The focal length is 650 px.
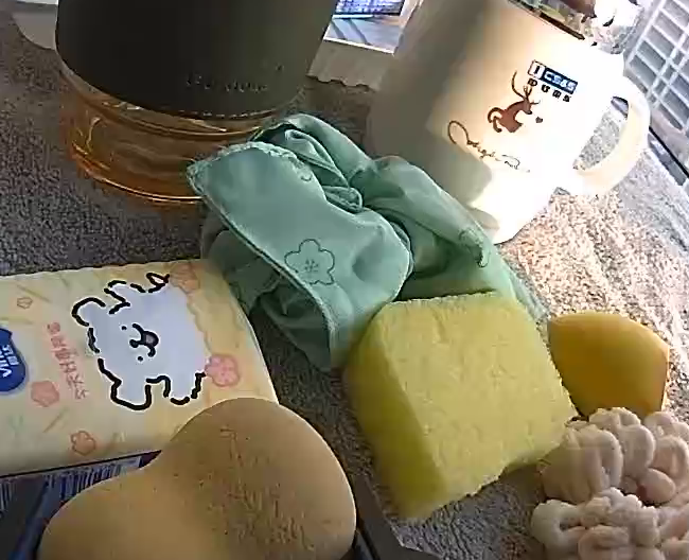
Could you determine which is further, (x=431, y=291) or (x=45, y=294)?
(x=431, y=291)

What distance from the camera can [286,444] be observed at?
109mm

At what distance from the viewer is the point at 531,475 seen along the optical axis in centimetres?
20.2

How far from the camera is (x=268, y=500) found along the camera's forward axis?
101mm

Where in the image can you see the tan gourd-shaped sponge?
(195, 538)

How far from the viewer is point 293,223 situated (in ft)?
0.559

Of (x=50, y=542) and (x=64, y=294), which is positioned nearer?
(x=50, y=542)

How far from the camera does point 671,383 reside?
27.2cm

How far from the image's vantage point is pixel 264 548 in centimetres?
9.8

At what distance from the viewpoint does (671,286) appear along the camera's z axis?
338 mm

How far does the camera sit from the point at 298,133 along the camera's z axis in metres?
0.203

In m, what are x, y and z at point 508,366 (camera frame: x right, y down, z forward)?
(0.049, 0.025, 0.190)

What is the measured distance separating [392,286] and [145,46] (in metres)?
0.096

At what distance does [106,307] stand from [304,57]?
0.100m

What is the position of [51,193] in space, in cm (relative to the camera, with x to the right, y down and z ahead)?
(-9.6, -3.0, 20.1)

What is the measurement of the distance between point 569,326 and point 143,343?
152mm

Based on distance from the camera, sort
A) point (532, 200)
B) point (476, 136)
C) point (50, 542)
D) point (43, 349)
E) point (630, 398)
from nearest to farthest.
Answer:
point (50, 542)
point (43, 349)
point (630, 398)
point (476, 136)
point (532, 200)

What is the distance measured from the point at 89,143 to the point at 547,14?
0.546 feet
